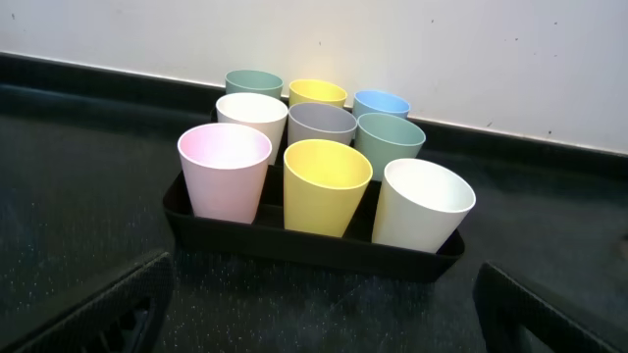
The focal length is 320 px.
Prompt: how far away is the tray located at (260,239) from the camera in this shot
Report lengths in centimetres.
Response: Estimated at 28 cm.

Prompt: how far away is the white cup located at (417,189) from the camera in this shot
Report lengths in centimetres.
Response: Estimated at 31 cm.

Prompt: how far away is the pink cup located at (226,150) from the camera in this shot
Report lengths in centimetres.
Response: Estimated at 32 cm.

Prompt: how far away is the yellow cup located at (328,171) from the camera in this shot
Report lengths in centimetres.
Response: Estimated at 32 cm.

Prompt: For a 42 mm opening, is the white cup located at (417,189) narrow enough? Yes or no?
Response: no

